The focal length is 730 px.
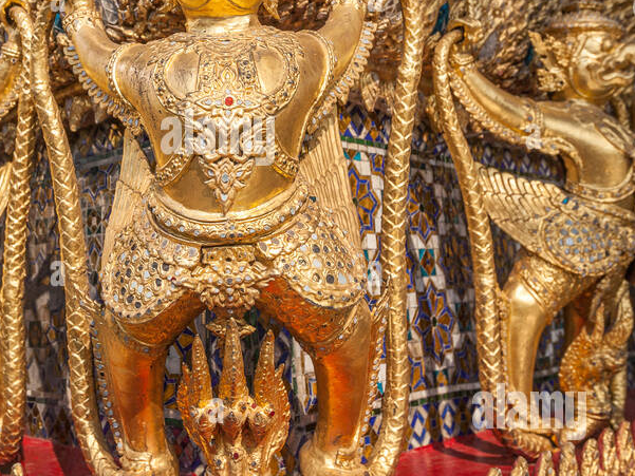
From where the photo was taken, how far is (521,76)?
2516mm

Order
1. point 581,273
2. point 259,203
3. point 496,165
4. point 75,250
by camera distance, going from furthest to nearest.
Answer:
point 496,165
point 581,273
point 75,250
point 259,203

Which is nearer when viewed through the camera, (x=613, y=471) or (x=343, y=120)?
(x=613, y=471)

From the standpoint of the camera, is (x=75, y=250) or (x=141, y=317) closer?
(x=141, y=317)

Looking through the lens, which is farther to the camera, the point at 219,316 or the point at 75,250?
the point at 75,250

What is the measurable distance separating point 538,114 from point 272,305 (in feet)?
2.86

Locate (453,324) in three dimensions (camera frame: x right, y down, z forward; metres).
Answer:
(0.36, 0.23, 2.08)

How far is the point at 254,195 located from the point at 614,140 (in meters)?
1.03

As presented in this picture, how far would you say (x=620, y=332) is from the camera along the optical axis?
5.84ft

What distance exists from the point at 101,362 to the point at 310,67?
1.93 ft

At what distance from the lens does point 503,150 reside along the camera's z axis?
258 cm

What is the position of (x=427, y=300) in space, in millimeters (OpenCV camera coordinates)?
(278, 159, 1986)

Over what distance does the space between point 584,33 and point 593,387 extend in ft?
2.73

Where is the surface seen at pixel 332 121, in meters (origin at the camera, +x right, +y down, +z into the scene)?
(0.02, -0.20, 1.23)

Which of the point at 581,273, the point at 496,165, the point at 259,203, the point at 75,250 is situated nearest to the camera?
the point at 259,203

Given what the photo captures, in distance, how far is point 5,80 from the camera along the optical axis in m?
1.37

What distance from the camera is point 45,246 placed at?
1980 mm

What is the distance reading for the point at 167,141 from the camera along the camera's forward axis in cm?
102

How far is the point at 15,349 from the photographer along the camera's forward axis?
1.39 metres

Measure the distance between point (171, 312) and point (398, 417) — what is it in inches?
17.9

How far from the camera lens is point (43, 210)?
2023 mm

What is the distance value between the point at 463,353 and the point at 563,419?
1.30ft

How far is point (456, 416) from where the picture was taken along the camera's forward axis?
1977 mm
